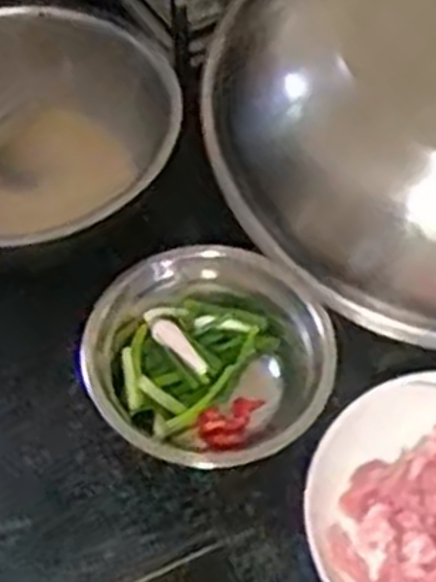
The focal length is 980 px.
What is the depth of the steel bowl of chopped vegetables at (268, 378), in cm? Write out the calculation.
Opposite edges: (78, 357), (338, 357)
Physical size ≈ 16.8 cm
Size in the image = 338 − 78 = 260 px
Distance = focal length × physical size ÷ size in the image = 980 × 16.8 ÷ 260 = 63.3 cm
